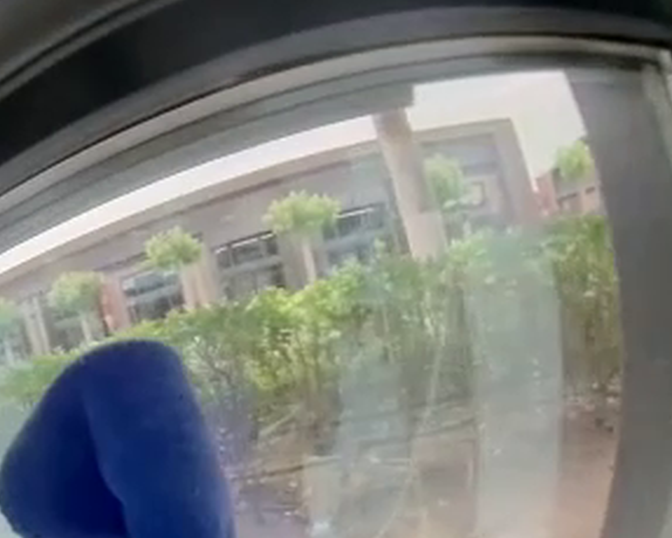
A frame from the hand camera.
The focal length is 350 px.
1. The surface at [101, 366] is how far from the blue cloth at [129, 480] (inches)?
1.4
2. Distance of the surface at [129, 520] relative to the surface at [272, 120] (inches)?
5.8
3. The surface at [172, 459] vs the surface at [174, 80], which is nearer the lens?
surface at [172, 459]
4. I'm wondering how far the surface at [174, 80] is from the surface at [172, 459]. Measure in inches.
4.3
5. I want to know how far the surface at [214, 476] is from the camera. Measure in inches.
3.1
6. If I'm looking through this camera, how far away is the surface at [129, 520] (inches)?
2.5
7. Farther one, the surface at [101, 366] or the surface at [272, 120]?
surface at [272, 120]
